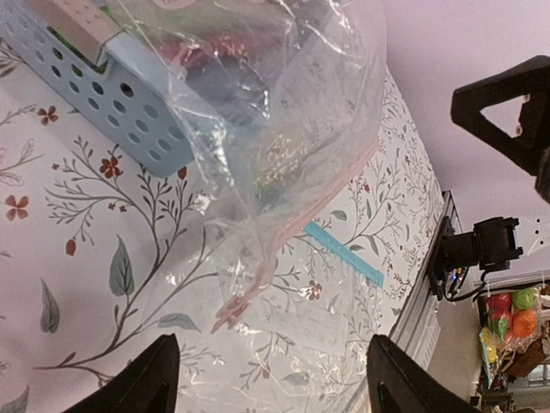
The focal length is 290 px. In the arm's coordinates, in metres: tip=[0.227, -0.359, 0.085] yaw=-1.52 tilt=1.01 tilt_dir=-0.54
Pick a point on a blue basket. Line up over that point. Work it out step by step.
Blue basket: at (112, 95)
Going straight down, the gripper lands at: (177, 329)
Gap right in the picture ≈ -0.065 m
Gap up in the picture ≈ 0.101 m
Picture right, in the arm's axes = (cos(yaw), sin(yaw)) = (cos(-1.52), sin(-1.52)) = (0.051, -0.999)
Picture up, in the arm's axes = (-sin(yaw), cos(yaw)) = (0.999, 0.051)
Move = gap right × picture right + gap up × picture up = -0.065 × (0.051, -0.999) + 0.101 × (0.999, 0.051) = (0.098, 0.070) m
Target = tip + move = (0.227, -0.359) + (0.098, 0.070) = (0.325, -0.289) m
Distance to move = √(0.098² + 0.070²) = 0.120 m
Lined up before moving (within 0.02 m)? 0.120 ≥ 0.02, so no
